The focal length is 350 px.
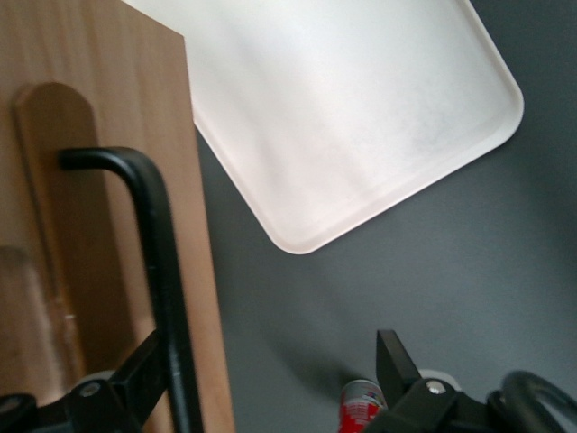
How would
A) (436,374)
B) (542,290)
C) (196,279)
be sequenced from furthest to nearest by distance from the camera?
(436,374), (542,290), (196,279)

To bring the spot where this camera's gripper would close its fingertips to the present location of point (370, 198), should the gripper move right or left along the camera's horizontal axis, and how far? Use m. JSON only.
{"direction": "right", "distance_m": 0.088}

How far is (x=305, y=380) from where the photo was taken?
42.2cm

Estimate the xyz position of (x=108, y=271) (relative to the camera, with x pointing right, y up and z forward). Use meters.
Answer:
(-0.078, -0.023, 0.147)

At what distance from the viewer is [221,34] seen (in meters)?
0.344

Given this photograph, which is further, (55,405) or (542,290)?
(542,290)

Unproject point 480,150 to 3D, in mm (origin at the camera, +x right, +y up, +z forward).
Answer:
(172, 61, 316)

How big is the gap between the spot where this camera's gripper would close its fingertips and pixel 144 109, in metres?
0.129

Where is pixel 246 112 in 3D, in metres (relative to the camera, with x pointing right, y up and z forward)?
(-0.047, 0.107, 0.356)

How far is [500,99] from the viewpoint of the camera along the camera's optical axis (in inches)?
11.96

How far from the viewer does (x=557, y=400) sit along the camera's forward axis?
0.093 meters

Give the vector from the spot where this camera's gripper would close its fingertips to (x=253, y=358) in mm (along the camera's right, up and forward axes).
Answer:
(-39, -123, 277)

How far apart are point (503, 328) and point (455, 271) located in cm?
7.9

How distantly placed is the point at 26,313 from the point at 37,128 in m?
0.063

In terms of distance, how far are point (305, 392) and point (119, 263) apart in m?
0.350

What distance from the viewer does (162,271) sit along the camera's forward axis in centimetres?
11.7

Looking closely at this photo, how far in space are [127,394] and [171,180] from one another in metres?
0.118

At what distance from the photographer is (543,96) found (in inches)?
11.70

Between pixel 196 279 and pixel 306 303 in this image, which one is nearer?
pixel 196 279

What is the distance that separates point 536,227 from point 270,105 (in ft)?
0.924

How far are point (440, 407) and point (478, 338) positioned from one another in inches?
12.82

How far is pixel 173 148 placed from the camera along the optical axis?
200 millimetres

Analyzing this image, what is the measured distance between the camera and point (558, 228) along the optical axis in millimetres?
320

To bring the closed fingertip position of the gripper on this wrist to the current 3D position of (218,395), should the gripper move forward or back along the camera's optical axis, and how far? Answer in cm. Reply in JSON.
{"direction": "forward", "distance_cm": 6.8}

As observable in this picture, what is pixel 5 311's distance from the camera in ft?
0.355

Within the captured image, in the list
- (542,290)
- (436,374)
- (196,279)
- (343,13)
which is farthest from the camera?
(436,374)

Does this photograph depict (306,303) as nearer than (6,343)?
No
